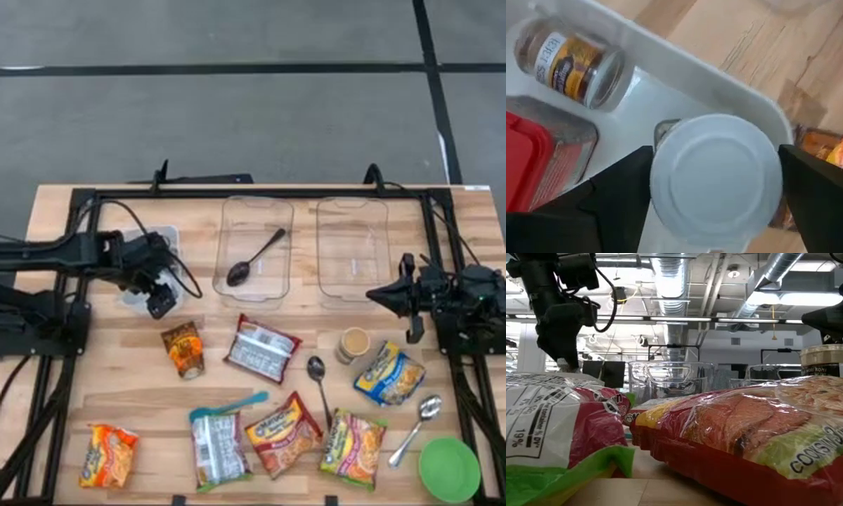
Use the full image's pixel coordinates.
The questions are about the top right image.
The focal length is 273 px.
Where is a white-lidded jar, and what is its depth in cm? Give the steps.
Pixel: (715, 175)
Endpoints: (652, 166), (781, 196)
Apparent size = sqrt((781 - 652)^2 + (196 - 166)^2) = 132 px
Real size: about 4.5 cm
Distance from the camera = focal length * real size / apparent size = 273 * 4.5 / 132 = 9.3 cm
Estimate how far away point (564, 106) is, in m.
0.192
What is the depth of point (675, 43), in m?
0.203
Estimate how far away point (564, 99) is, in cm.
19.2
